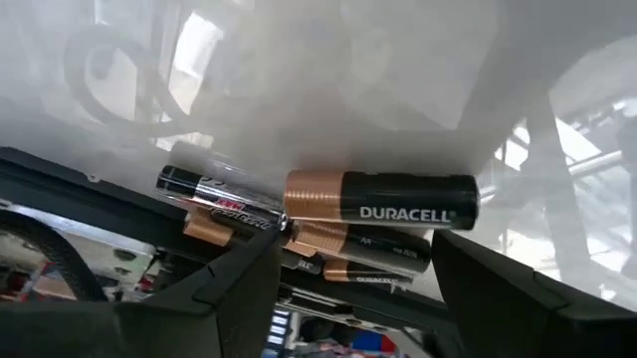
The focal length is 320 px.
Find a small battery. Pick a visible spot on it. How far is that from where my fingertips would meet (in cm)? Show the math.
Where the fingertips would meet: pixel (351, 238), depth ≈ 11.0 cm
Small battery: pixel (345, 197), depth ≈ 8.7 cm
Forward = object depth − fingertip depth = 8.7 − 11.0 = -2.3 cm
Right of the fingertips ≈ -0.3 cm
Down from the fingertips ≈ -1.5 cm
Total distance = √(forward² + right² + down²) = √((-2.3)² + (-0.3)² + (-1.5)²) = 2.8 cm
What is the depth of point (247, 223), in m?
0.116
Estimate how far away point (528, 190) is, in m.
0.090
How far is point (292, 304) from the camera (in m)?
0.176
